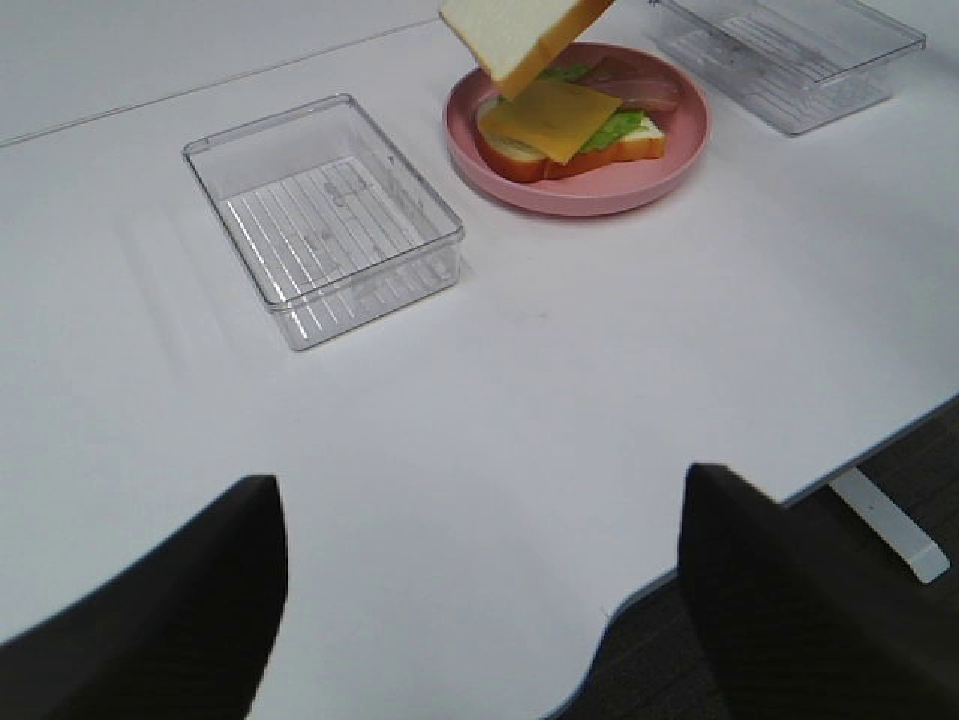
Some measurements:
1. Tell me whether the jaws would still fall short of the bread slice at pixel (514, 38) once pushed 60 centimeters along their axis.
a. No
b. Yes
a
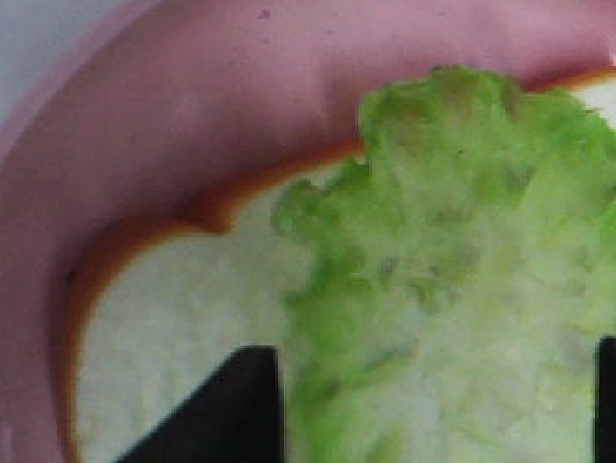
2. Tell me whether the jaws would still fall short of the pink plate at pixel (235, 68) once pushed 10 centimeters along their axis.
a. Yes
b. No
b
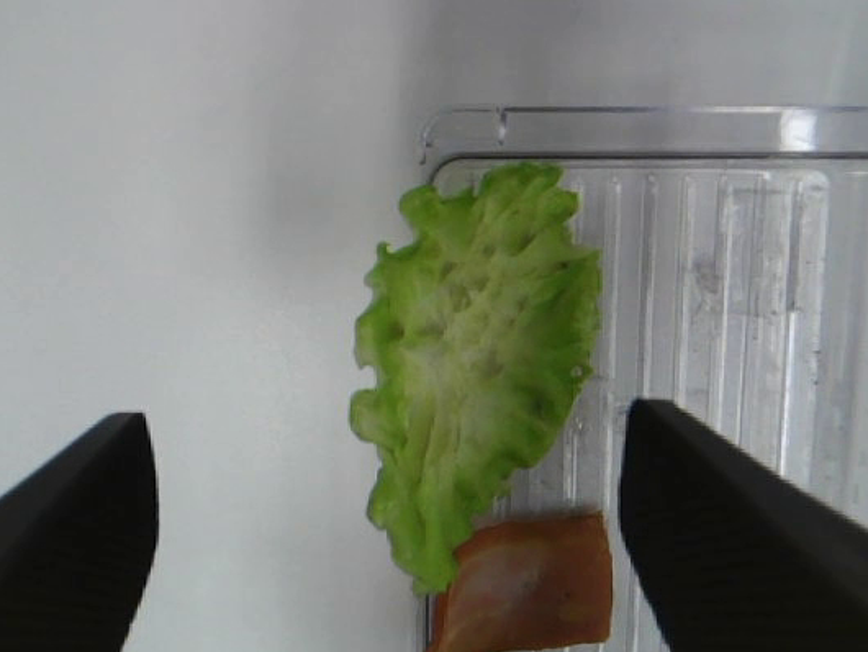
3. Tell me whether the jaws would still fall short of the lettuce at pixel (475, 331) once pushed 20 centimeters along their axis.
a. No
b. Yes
a
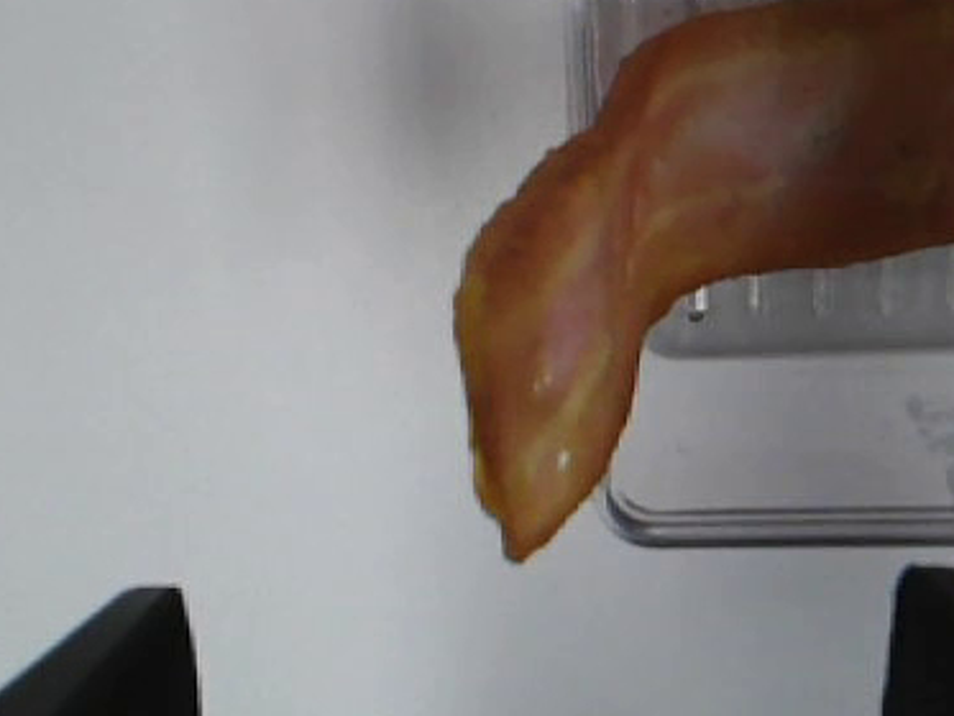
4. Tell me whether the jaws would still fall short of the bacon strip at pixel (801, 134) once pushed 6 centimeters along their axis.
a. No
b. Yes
b
